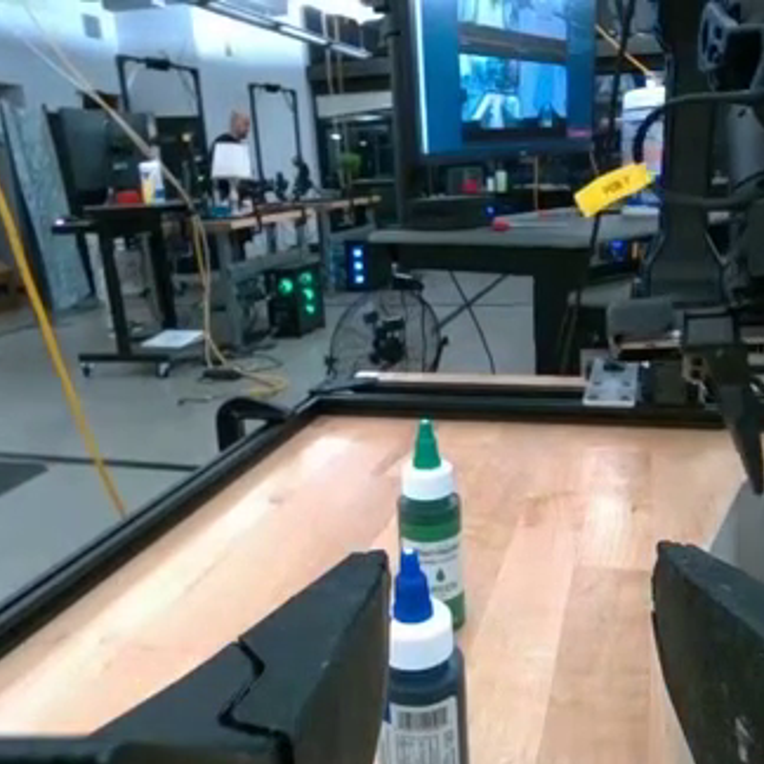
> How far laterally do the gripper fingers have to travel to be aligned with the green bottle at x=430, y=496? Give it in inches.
0.7 inches to the left
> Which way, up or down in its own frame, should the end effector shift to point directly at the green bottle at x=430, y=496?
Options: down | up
down
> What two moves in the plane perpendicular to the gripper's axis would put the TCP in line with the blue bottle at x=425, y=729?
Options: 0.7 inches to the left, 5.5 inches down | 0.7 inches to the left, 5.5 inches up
0.7 inches to the left, 5.5 inches down
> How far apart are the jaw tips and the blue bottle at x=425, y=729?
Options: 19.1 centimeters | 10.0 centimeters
19.1 centimeters
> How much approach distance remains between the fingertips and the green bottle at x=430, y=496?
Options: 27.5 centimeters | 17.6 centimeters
27.5 centimeters
